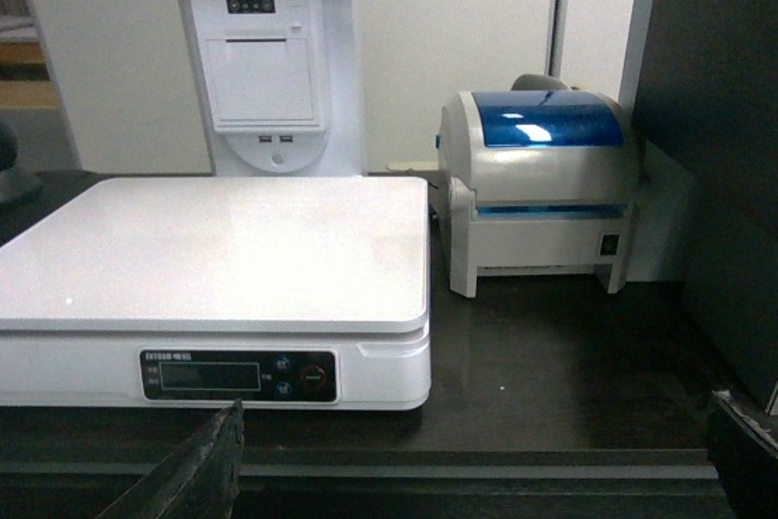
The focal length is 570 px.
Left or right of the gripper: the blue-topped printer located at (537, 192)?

Right

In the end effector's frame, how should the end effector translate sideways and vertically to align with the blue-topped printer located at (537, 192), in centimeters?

Right by 8.8 cm, down by 10.4 cm

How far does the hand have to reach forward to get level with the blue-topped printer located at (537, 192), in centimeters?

Approximately 40.1 cm

